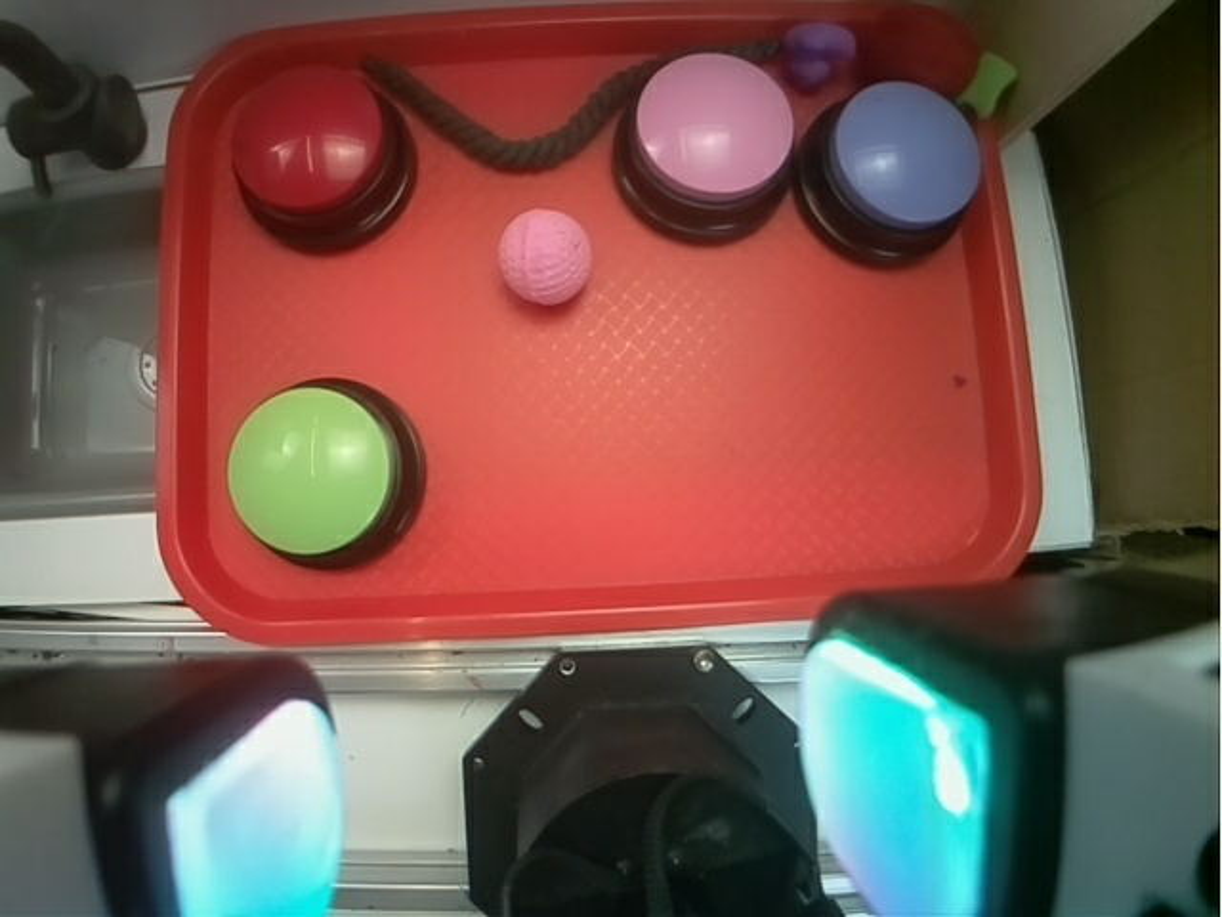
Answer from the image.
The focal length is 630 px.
Camera-to-pink button located at x=711, y=128 range in inches? Just the number.
Answer: 10.5
Does the small pale-pink ball located at x=545, y=255 have a width larger than 1 in? Yes or no?
Answer: yes
What's the pink button located at x=711, y=128's width in inches? Just the number.
Answer: 2.8
I'd like to know the distance between the red button located at x=312, y=144 and the lavender-blue button located at x=902, y=159. In inches, please. Just the number.
Answer: 10.3
Tell me how far it is between the small pale-pink ball located at x=545, y=255 and the pink button located at x=711, y=128. In inches, please. Just the number.
Answer: 3.6
